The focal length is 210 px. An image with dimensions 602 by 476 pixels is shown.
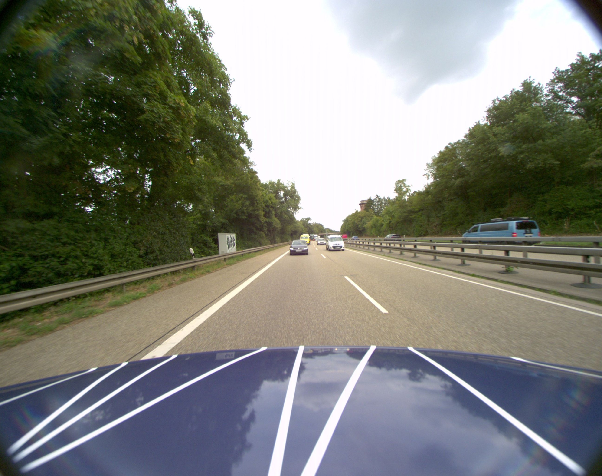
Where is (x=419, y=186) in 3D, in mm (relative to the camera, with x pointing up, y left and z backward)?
(10907, -23685, -42566)

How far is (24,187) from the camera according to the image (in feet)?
19.7

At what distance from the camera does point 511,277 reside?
22.8 ft

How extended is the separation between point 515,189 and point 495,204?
2779 millimetres

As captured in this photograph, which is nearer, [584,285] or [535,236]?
[584,285]

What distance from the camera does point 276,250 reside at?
1166 inches

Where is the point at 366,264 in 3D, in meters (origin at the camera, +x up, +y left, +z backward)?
(-1.41, -3.77, -12.32)

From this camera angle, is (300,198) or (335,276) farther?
(300,198)

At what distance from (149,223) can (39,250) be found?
4.23 meters

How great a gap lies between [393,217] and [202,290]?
61084 millimetres

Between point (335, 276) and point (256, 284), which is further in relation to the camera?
point (335, 276)

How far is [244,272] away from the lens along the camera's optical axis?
11.1 metres

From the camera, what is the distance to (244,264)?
14.5 metres

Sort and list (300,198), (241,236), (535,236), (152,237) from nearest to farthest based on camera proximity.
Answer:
(152,237)
(535,236)
(241,236)
(300,198)

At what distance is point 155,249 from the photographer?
940 cm

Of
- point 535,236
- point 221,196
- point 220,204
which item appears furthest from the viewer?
point 220,204

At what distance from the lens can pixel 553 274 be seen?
5.56 m

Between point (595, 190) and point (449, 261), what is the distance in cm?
2124

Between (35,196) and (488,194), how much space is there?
132 ft

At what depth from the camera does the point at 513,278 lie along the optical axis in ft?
22.7

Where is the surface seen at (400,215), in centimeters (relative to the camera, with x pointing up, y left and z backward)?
(592, -2316, -4972)

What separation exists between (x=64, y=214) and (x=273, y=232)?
136ft

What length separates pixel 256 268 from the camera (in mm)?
12482
